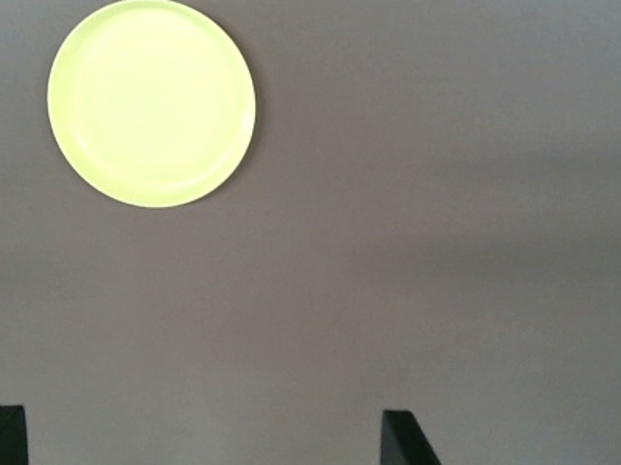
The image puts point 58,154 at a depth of 21.3 inches.
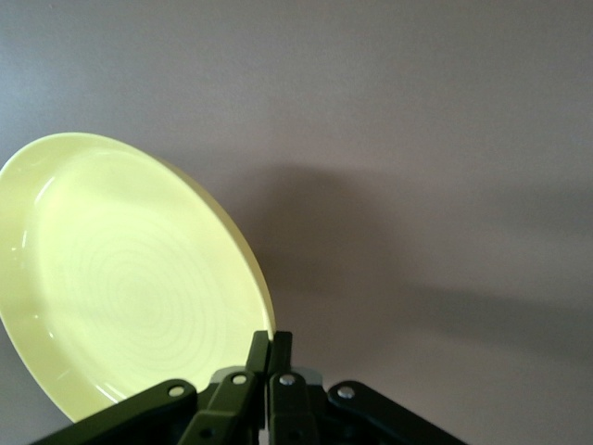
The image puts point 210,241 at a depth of 6.3 inches.
